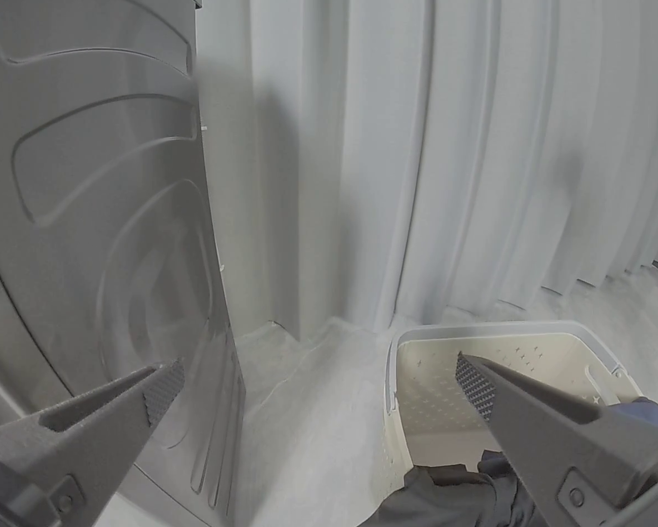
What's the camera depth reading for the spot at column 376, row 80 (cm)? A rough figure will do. 53
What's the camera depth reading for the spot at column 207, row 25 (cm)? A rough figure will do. 40
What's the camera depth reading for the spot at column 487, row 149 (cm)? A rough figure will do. 68
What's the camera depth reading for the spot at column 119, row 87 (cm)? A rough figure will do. 16
